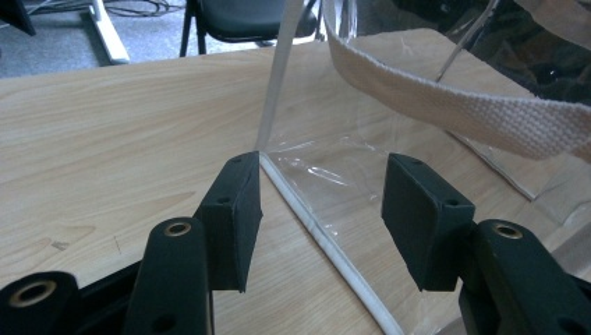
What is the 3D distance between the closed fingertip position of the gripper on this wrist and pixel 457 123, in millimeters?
56

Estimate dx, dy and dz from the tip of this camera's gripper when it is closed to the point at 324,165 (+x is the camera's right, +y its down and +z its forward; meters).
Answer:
(0.018, -0.008, 0.180)

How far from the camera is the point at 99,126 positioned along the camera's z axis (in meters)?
0.27

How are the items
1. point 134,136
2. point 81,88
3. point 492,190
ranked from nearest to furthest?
point 134,136, point 81,88, point 492,190

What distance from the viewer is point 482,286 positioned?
6.6 cm

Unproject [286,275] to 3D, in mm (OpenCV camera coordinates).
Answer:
(-5, 77, 215)

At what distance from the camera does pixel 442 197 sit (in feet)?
0.25

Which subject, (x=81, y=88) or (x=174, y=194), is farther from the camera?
(x=81, y=88)

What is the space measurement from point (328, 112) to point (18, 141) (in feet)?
0.94

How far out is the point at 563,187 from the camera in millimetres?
347

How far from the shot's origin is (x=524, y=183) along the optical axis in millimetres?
337

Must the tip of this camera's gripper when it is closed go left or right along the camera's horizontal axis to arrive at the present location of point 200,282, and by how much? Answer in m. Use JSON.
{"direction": "left", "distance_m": 0.028}

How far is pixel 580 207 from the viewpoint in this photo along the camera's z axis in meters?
0.33

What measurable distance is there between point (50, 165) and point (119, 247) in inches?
3.76

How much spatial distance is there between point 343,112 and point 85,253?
0.28 metres

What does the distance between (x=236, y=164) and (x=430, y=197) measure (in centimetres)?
5.8

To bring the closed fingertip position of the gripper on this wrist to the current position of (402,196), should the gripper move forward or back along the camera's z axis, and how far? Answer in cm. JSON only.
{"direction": "back", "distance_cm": 2.1}

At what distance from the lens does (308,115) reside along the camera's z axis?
338 mm

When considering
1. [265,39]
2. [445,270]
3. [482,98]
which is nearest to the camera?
[445,270]

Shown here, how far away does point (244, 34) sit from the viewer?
2.697 ft

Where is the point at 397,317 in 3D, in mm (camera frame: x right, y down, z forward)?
(73, 105, 210)

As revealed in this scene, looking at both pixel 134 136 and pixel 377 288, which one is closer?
pixel 377 288

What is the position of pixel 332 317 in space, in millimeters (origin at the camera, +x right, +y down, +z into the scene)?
(26, 101, 202)

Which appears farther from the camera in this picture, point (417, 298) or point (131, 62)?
point (131, 62)

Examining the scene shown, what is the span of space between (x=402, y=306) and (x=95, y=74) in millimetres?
361

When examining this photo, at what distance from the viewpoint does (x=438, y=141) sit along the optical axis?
1.165 ft

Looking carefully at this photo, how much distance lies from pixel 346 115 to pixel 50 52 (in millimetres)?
1441
